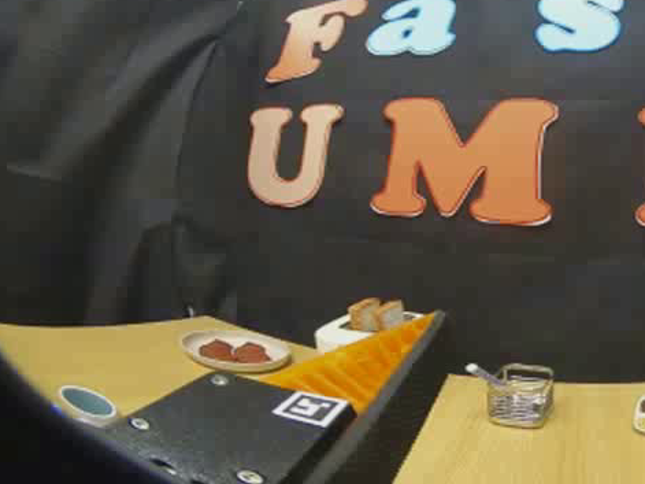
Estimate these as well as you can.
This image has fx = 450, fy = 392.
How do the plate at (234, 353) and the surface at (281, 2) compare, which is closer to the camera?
plate at (234, 353)

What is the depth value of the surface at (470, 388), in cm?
73.8

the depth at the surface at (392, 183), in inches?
36.3

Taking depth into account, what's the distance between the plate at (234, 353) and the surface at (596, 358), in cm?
71.0

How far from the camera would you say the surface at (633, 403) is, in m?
0.549

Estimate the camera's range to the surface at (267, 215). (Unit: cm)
113.0

